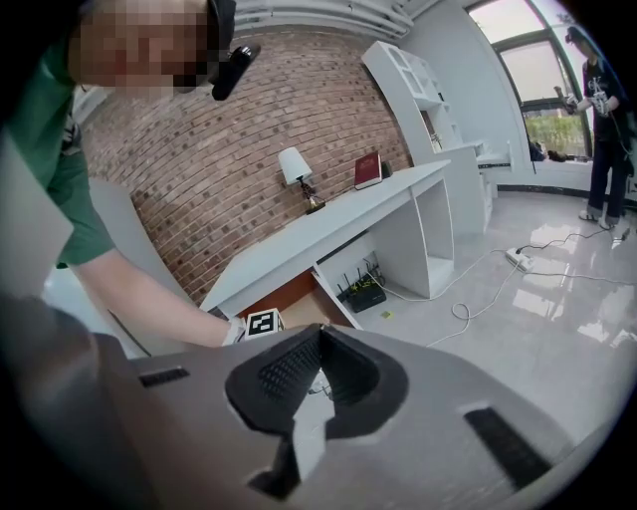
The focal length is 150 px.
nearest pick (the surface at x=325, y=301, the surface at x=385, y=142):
surface at x=325, y=301
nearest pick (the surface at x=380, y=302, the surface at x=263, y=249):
surface at x=263, y=249
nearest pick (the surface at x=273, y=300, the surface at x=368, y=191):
surface at x=273, y=300
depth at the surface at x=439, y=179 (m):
0.619
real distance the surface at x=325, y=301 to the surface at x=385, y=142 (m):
1.396
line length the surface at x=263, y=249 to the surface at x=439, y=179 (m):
0.936
